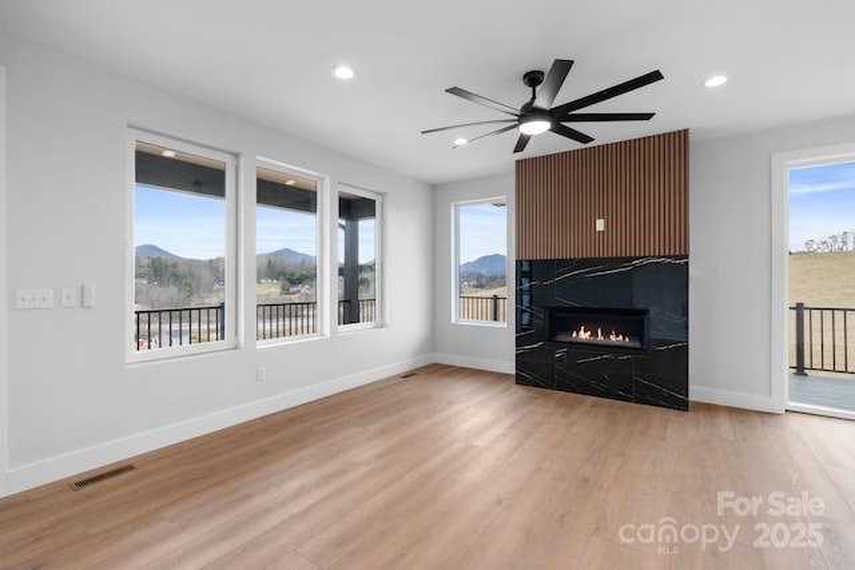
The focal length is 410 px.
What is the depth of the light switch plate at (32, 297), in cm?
257.8
